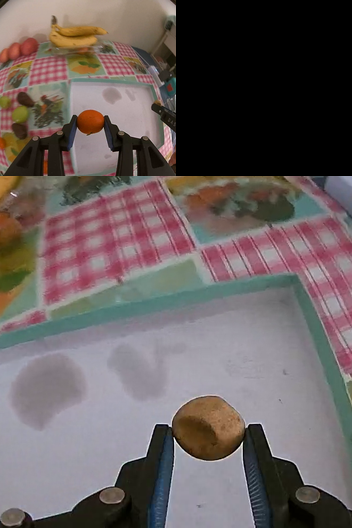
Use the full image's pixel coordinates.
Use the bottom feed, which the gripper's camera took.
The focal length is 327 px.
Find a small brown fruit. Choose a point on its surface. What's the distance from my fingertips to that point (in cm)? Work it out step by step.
Where the fingertips would meet: pixel (207, 440), depth ≈ 12.9 cm
Small brown fruit: pixel (208, 427), depth ≈ 11.1 cm
Ahead = object depth - fingertip depth = 11.1 - 12.9 = -1.8 cm
Right of the fingertips ≈ 0.0 cm
Down from the fingertips ≈ -1.0 cm
Distance = sqrt(ahead^2 + right^2 + down^2) = sqrt((-1.8)^2 + 0.0^2 + (-1.0)^2) = 2.1 cm
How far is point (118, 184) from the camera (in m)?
0.297
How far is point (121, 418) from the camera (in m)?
0.192
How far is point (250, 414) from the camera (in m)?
0.189
